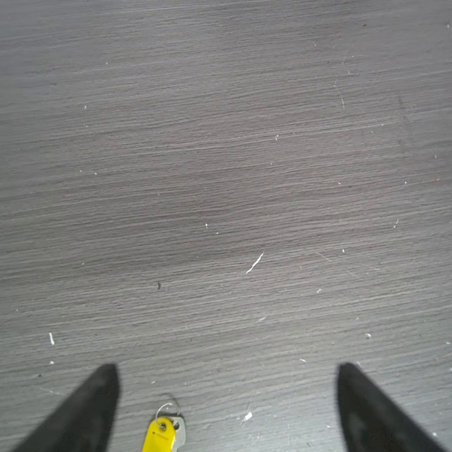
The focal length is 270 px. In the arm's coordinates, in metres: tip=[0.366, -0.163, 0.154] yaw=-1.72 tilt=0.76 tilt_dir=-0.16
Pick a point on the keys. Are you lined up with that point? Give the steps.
Keys: at (157, 449)
Going straight down, the gripper lands at: (219, 342)
Gap right in the image ≈ -0.049 m
Gap up in the image ≈ -0.072 m
Image right, in the arm's axes = (cos(yaw), sin(yaw)) = (cos(-1.72), sin(-1.72)) = (-0.149, -0.989)
Image up, in the arm's axes = (-sin(yaw), cos(yaw)) = (0.989, -0.149)
Move = gap right * image right + gap up * image up = -0.049 * (-0.149, -0.989) + (-0.072) * (0.989, -0.149) = (-0.064, 0.059) m
New position = tip + move = (0.366, -0.163) + (-0.064, 0.059) = (0.302, -0.104) m
Distance to move = sqrt((-0.064)^2 + 0.059^2) = 0.087 m
Lined up (within 0.02 m)? 0.087 >= 0.02, so no
